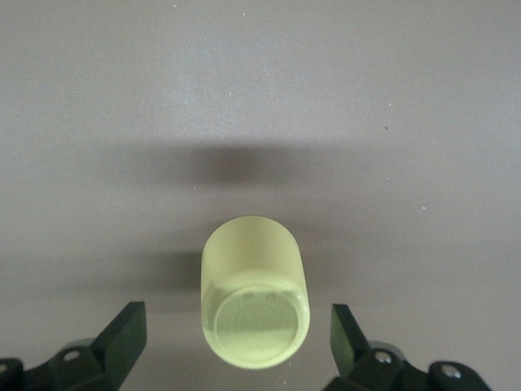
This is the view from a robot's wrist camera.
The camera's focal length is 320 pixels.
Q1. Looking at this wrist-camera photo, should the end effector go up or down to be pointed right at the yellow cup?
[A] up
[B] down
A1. [A]

